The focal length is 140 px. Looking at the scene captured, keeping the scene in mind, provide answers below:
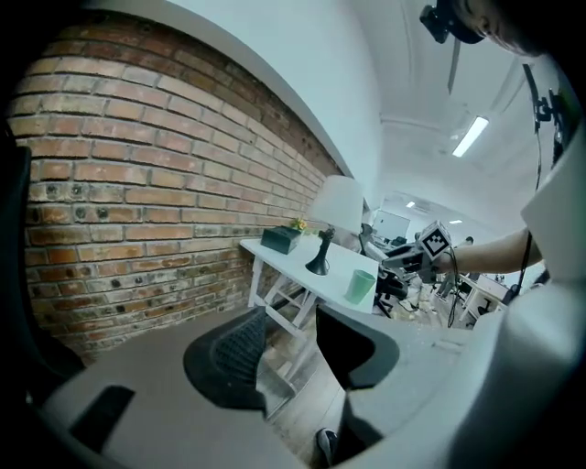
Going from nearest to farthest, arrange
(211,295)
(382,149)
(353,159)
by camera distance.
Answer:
(211,295) → (353,159) → (382,149)

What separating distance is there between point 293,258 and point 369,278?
32.2 cm

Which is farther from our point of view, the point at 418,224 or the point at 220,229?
the point at 418,224

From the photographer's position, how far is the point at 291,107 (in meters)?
0.520

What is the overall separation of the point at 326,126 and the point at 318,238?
32.08 inches

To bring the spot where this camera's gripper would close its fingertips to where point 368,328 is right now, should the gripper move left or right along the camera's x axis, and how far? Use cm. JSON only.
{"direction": "right", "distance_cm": 3.1}

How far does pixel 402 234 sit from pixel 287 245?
4553 millimetres

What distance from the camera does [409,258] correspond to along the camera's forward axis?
302 millimetres

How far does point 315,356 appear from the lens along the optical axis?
849 mm

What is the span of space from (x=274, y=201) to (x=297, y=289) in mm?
1086

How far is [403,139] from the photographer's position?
7.368 feet

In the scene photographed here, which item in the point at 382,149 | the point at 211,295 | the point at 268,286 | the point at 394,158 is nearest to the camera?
the point at 211,295

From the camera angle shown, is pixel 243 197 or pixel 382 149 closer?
pixel 243 197

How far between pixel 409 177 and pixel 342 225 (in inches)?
143.36

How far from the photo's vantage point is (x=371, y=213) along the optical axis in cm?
329.2

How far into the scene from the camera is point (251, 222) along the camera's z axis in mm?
677

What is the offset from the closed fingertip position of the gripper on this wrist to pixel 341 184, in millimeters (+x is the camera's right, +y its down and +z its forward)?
(159, -226, 318)

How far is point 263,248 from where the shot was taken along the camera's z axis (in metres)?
0.624

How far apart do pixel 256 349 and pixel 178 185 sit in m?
0.514

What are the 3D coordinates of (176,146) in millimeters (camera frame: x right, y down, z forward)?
(-360, -284, 314)

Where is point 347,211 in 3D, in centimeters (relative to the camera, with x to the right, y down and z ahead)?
(17.8, -8.2, 42.0)

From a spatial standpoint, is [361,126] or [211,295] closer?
[211,295]

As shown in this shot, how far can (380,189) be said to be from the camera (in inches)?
119.05

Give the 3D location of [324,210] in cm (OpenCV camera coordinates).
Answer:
(10.6, -8.5, 43.3)

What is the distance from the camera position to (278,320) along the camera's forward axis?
0.554 m

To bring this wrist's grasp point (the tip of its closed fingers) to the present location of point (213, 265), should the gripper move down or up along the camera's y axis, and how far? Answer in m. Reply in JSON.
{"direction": "down", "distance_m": 0.077}

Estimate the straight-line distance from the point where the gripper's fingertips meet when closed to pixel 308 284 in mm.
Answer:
343
